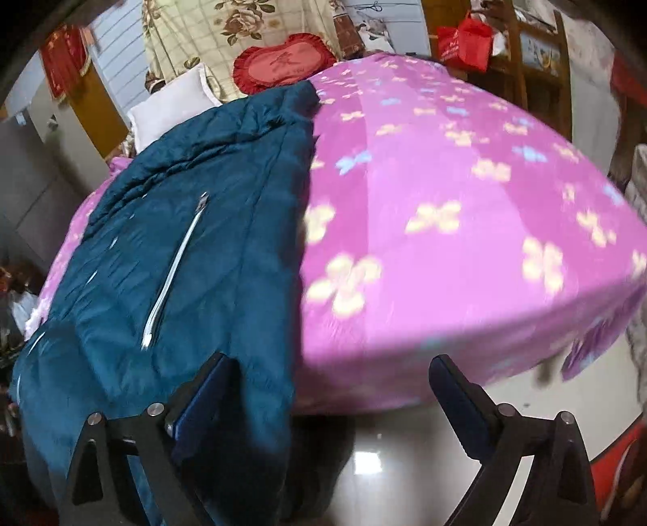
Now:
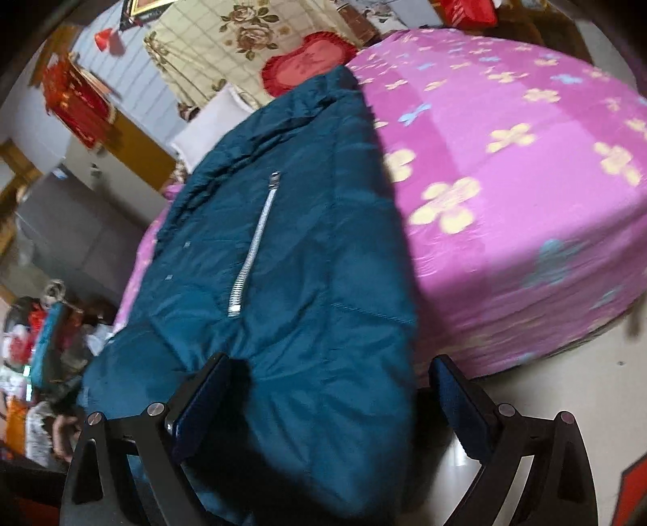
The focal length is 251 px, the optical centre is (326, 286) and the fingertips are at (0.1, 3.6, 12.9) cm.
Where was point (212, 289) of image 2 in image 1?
[130, 314]
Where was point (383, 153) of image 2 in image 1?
[307, 204]
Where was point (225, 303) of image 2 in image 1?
[139, 335]
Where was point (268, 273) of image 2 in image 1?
[177, 315]
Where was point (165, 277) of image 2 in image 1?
[92, 274]
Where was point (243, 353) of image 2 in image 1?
[151, 391]
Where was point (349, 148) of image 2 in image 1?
[273, 197]
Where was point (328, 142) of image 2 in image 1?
[259, 178]
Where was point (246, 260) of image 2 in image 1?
[161, 292]
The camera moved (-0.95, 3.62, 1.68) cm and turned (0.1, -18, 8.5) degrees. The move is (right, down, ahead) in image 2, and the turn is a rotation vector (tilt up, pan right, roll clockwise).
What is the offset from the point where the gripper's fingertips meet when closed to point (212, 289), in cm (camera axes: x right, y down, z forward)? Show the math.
In image 1: (130, 314)
Lens distortion: too large to triangulate
Depth by eye ≈ 16.1 cm
Right of the camera ≈ -7.8 cm
Down from the camera ≈ 0.2 cm
Offset = (right, down, depth) - fingertips = (-7.8, 0.2, 16.1) - (0.1, 3.6, 12.9) = (-7.9, -3.4, 3.2) cm
Between the fingers? no
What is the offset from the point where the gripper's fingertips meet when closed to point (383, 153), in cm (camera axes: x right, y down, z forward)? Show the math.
In image 1: (307, 204)
Lens distortion: too large to triangulate
Depth by eye ≈ 17.3 cm
Right of the camera ≈ 4.6 cm
Down from the camera ≈ -10.5 cm
Offset = (right, down, depth) - fingertips = (4.6, -10.5, 17.3) - (0.1, 3.6, 12.9) = (4.5, -14.1, 4.4) cm
Between the fingers? no
